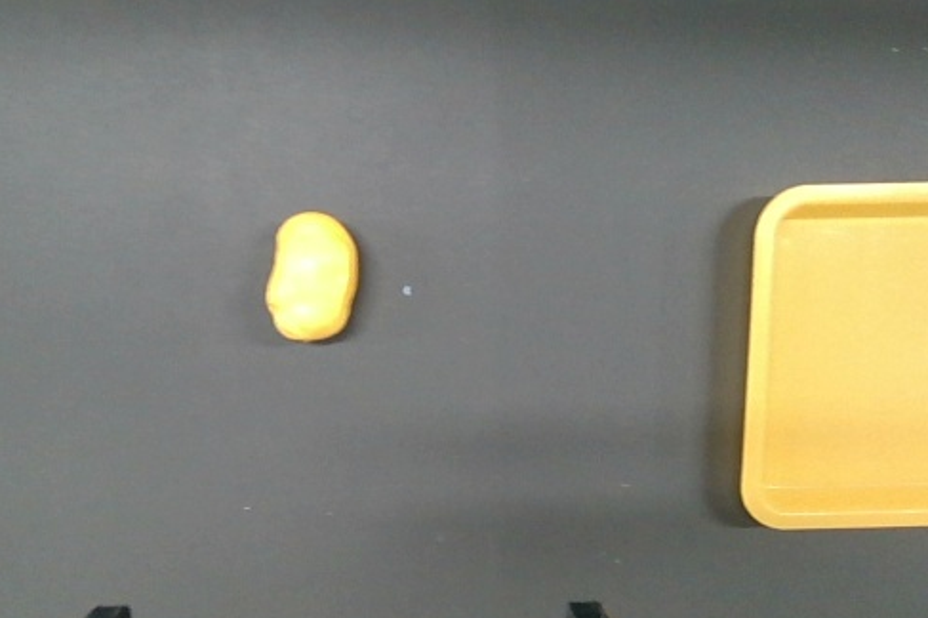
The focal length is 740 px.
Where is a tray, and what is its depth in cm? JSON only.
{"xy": [873, 401], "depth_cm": 58.3}
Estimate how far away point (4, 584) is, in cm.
61.9
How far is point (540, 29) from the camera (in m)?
0.545
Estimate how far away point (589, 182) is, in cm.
56.2
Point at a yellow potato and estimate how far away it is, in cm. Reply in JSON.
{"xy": [313, 277], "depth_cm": 53.0}
